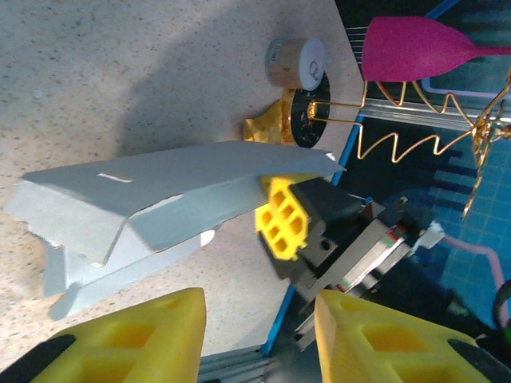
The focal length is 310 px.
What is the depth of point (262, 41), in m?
0.459
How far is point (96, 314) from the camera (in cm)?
36.2
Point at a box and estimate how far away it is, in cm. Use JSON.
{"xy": [160, 199], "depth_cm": 15.9}
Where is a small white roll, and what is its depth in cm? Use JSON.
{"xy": [295, 64], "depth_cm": 44.6}
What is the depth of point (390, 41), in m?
0.388
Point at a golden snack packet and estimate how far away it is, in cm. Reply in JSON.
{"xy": [263, 128], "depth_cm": 46.6}
